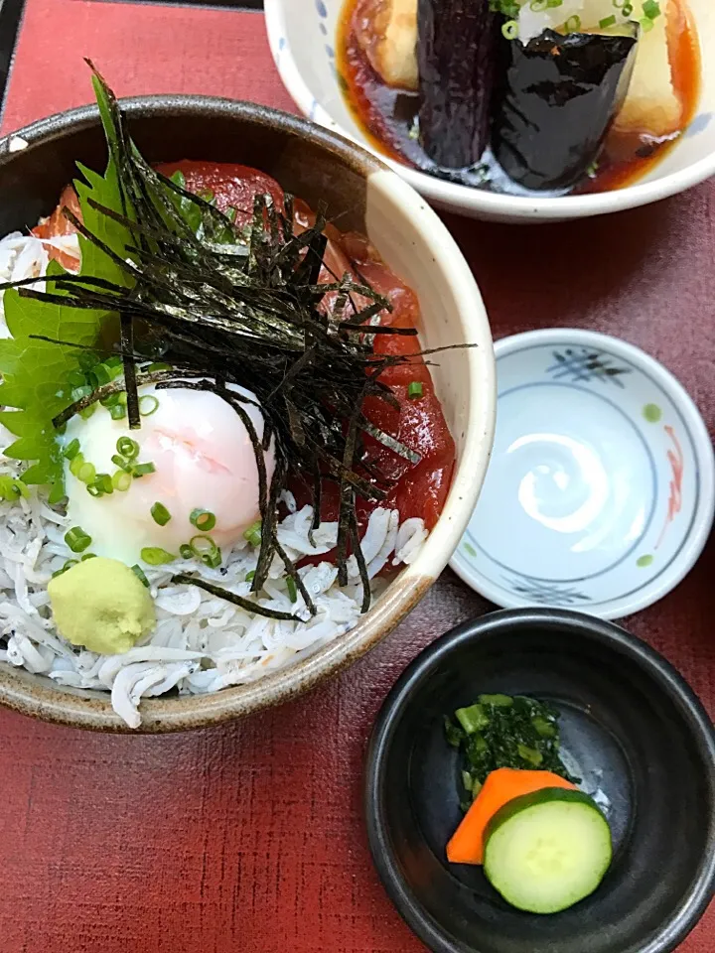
Query: Give your best guess for how wide the braised eggplant at pixel column 559, row 104 is.
(a) 1.5 centimetres (b) 3.4 centimetres
Result: b
Query: how wide would u say the poached egg is
(a) 2.5 centimetres (b) 3.6 centimetres (c) 5.1 centimetres
Result: c
Query: width of the sliced cucumber pickle?
Result: 3.3 centimetres
Query: Which object has the greater depth, the poached egg or the green garnish at pixel column 505, row 737?
(a) the green garnish (b) the poached egg
Result: a
